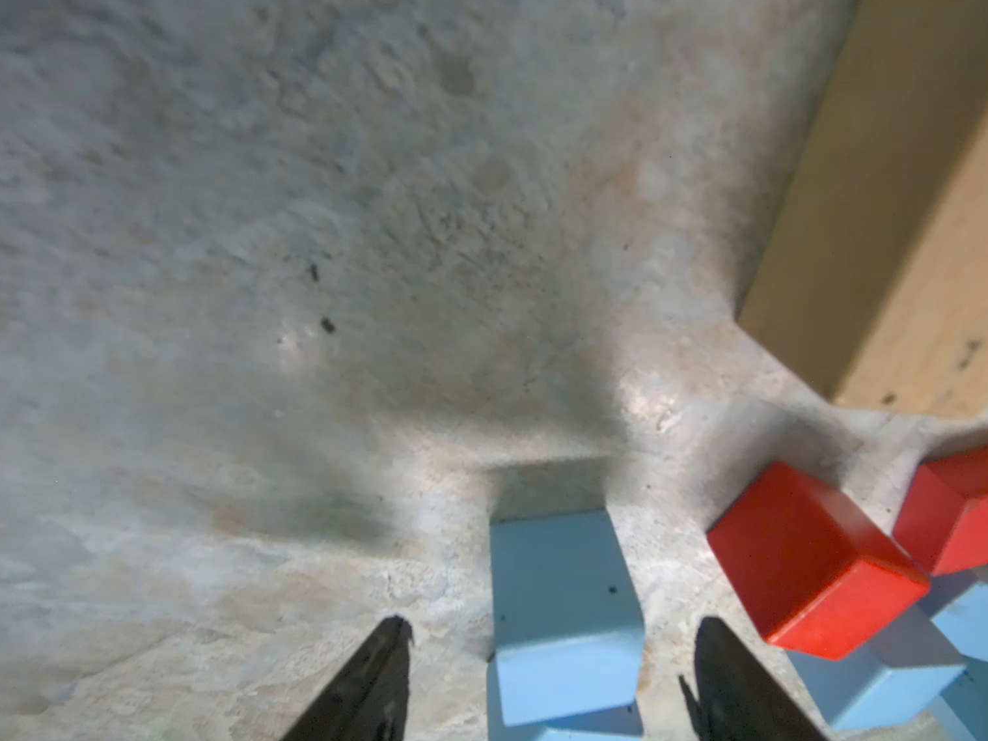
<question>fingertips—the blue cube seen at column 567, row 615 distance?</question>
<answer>About 0.4 inches.</answer>
